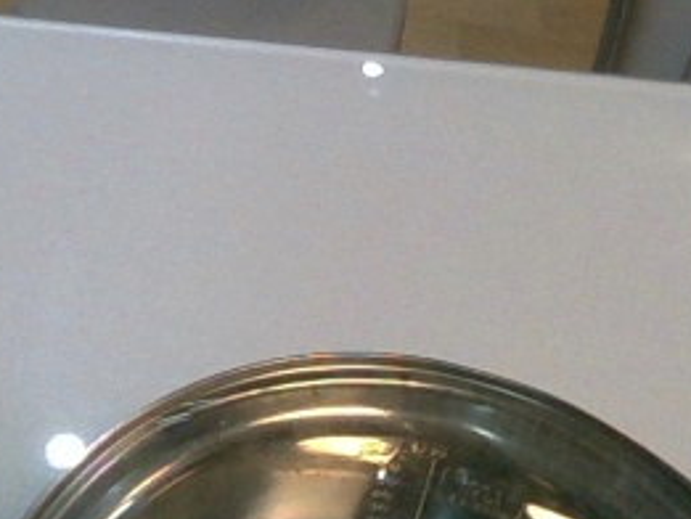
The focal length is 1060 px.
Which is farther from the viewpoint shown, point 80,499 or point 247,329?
point 247,329

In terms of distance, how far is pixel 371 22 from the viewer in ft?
4.092

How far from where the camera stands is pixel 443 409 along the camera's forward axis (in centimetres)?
35.7

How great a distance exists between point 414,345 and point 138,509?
25.6cm

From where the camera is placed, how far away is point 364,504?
0.363m

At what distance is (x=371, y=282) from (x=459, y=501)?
234mm

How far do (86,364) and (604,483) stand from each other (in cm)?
27.3

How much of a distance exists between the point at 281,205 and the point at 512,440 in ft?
0.949

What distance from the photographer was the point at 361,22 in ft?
4.087

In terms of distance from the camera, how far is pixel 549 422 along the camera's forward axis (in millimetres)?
357

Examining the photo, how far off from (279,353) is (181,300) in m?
0.061

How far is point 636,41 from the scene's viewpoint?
1057mm

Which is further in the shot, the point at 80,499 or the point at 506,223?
the point at 506,223

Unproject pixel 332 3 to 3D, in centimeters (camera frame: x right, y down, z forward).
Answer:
(-1.7, -30.7, 126.9)

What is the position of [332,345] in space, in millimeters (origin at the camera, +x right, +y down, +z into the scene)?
(-8, 44, 552)

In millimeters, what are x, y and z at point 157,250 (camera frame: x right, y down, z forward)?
(-105, -5, 583)

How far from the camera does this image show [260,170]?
2.085ft

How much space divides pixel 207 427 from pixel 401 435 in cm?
6.4

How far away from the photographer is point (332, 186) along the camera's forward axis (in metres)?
0.633

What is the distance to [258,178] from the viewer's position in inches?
24.86
